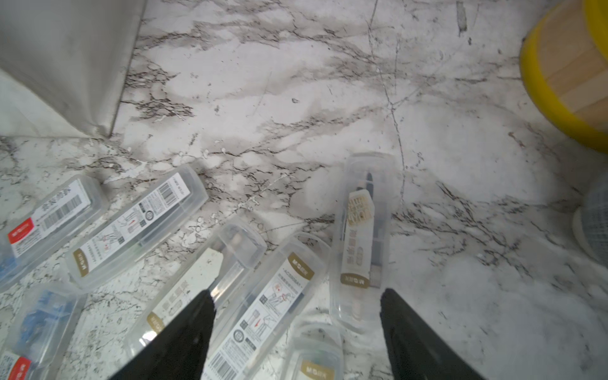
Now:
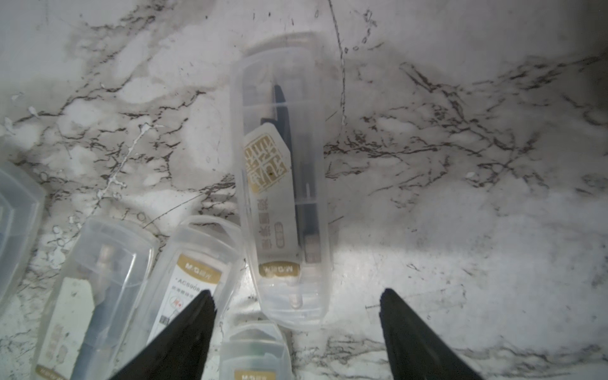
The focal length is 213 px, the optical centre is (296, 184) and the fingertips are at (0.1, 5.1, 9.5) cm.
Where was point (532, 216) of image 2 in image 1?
[525, 297]
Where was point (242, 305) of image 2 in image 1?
[310, 314]
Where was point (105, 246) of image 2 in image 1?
[238, 235]
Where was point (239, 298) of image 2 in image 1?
[309, 307]
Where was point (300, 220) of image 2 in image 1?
[373, 251]
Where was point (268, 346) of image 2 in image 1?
[330, 348]
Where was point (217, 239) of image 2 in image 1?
[313, 252]
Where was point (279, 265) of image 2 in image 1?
[355, 277]
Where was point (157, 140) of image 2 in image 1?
[288, 183]
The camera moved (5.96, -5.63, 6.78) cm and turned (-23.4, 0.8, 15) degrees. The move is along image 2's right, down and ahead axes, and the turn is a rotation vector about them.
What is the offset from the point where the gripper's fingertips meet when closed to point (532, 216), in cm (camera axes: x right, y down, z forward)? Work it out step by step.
In image 1: (525, 297)
Lens distortion: small, but non-square pixels can throw off triangulation
Depth by eye ≈ 11.7 cm
Right of the camera = (x - centre x) × depth / focal length = (532 - 296) × 11.7 / 213 = 13.0 cm
Down from the camera = (y - centre y) × depth / focal length = (216 - 184) × 11.7 / 213 = 1.8 cm
Offset = (right, down, depth) - fingertips = (13.0, 1.8, 11.7) - (0.1, 5.1, 9.5) = (12.9, -3.3, 2.2) cm
Is that point where the fingertips would close? no
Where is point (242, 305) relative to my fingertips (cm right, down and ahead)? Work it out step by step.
In image 1: (310, 314)
Lens distortion: small
Without the rotation = (310, 314) rotated by (23.4, -0.8, -15) degrees = (324, 208)
Shift in y = 208 - 305 = -97 px
Pixels from centre = 208 - 184 = 24 px
Depth = (focal length × move down - pixels from centre × move ahead) / shift = (213 × (-5.63) - 24 × 6.78) / (-97) = (-1199.19 - 162.72) / (-97) = -1361.91 / (-97) = 14.0 cm
Right of the camera ≈ -3.5 cm
Down from the camera ≈ 7.4 cm
Offset = (right, down, depth) - fingertips = (-3.5, 7.4, 14.0) - (0.1, 5.1, 9.5) = (-3.6, 2.3, 4.5) cm
Is that point where the fingertips would close? no
